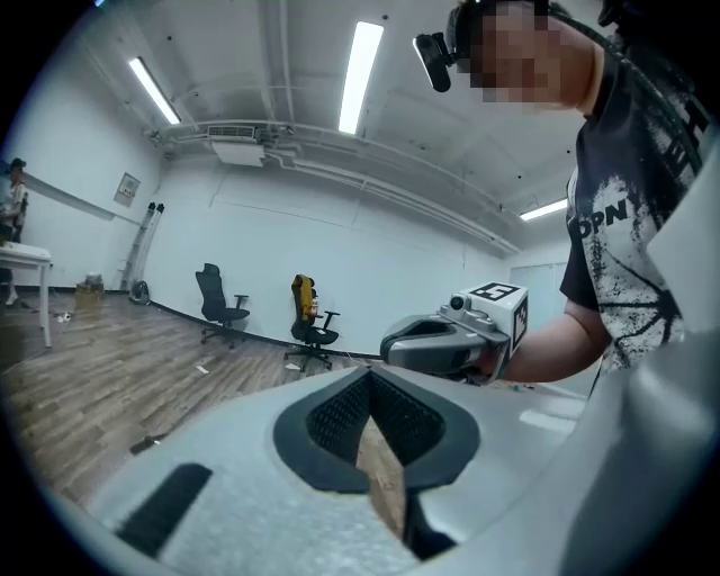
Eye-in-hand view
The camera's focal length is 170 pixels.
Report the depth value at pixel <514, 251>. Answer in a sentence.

The distance from the camera to pixel <514, 251> is 3.27 metres.

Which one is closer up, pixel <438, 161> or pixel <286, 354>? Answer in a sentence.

Between pixel <438, 161> and pixel <286, 354>, the one closer to the camera is pixel <286, 354>.

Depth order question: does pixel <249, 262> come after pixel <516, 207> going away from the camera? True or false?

false

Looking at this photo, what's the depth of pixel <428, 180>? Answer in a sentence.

Pixel <428, 180> is at a depth of 2.96 metres.

